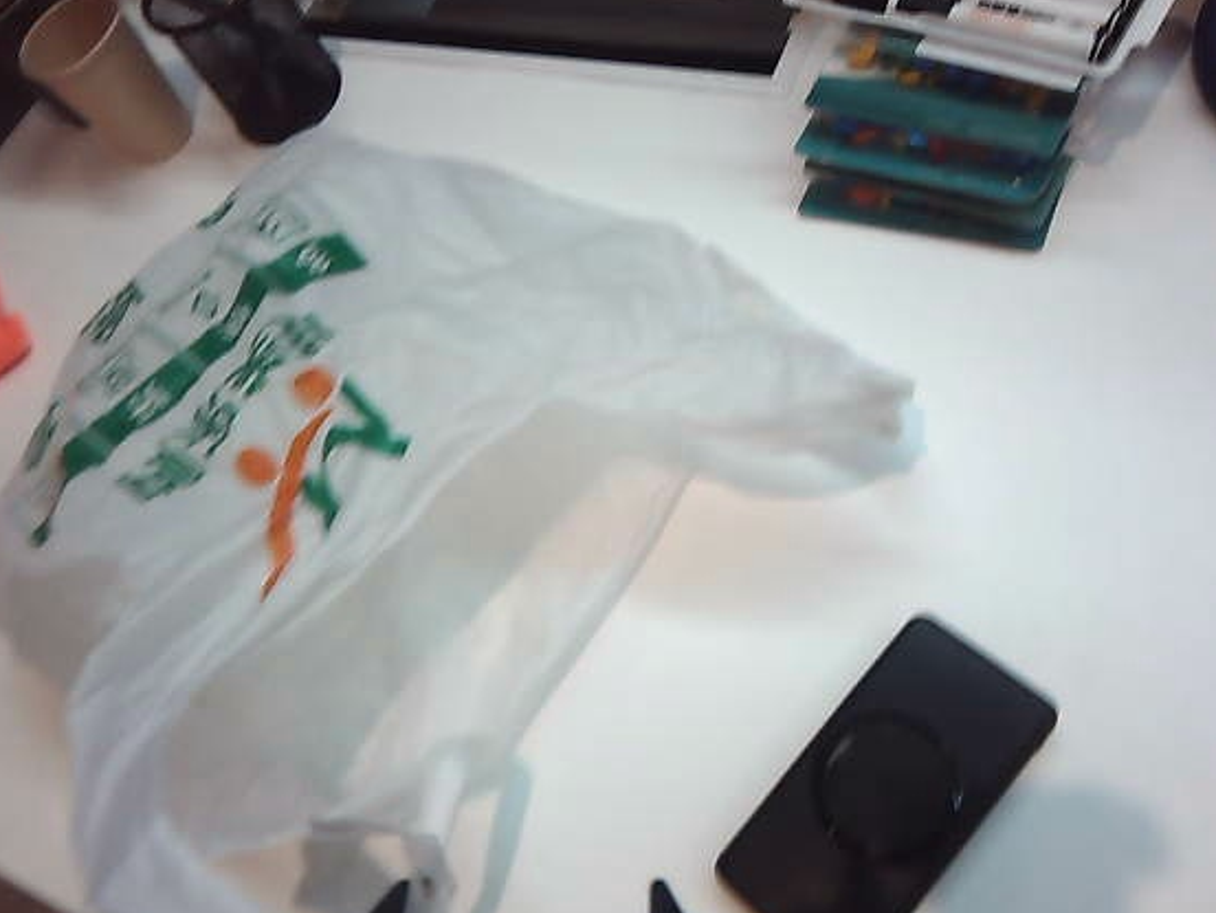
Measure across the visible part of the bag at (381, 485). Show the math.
Actual span ~ 34.2 cm
Endpoints: (75, 748), (678, 232)
Span in pixels = sqrt((678 - 75)**2 + (748 - 232)**2) = 794 px
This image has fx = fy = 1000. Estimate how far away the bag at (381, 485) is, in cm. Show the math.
Depth = focal length * actual span / span in pixels = 1000 * 34.2 / 794 = 43.1 cm
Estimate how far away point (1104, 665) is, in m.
0.419
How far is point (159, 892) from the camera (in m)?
0.357
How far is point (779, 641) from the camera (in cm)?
46.0
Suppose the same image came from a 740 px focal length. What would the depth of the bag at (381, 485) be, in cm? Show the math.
Depth = focal length * actual span / span in pixels = 740 * 34.2 / 794 = 31.9 cm
